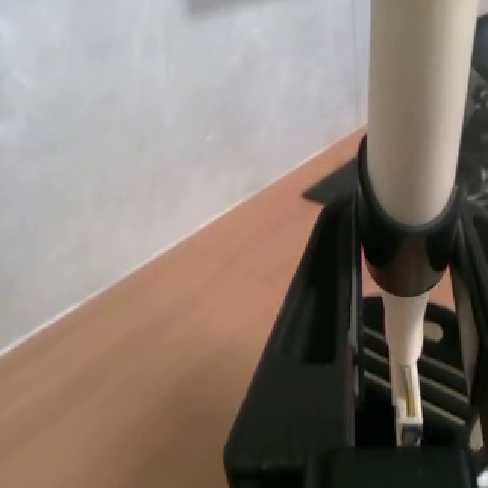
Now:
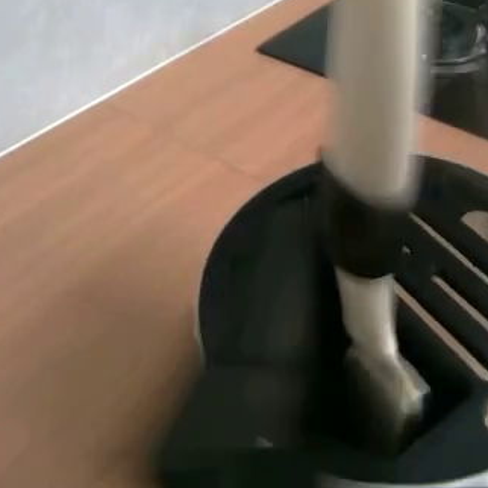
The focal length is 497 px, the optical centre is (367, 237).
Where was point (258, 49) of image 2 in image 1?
[303, 194]
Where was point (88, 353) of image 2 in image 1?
[180, 450]
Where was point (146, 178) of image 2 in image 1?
[218, 304]
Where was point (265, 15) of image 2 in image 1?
[307, 167]
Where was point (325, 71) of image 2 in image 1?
hidden
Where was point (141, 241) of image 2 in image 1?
[217, 357]
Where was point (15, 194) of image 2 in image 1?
[115, 320]
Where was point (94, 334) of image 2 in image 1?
[184, 434]
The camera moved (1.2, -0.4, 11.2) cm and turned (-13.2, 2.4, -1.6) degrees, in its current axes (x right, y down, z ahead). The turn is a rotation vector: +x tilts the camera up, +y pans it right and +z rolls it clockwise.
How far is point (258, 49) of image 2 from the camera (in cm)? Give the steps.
Same point in image 1: (303, 194)
Lens distortion: small
With the camera's turn undone = (303, 194) rotated by (13.2, -2.4, 1.6) degrees = (281, 71)
Shift in x = 281 - 258 = 23 px
Pixels from centre = 281 - 367 = -86 px
Depth = (focal length · move right - pixels from centre · move ahead) / shift = (497 · 1.2 - (-86) · 11.2) / 23 = (596.4 - (-963.2)) / 23 = 1559.6 / 23 = 67.8 cm
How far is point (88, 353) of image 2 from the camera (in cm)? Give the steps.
Same point in image 1: (180, 450)
Lens distortion: small
With the camera's turn undone = (180, 450) rotated by (13.2, -2.4, 1.6) degrees = (165, 322)
Shift in x = 165 - 88 = 77 px
Pixels from centre = 165 - 367 = -202 px
Depth = (focal length · move right - pixels from centre · move ahead) / shift = (497 · 1.2 - (-202) · 11.2) / 77 = (596.4 - (-2262.4)) / 77 = 2858.8 / 77 = 37.1 cm
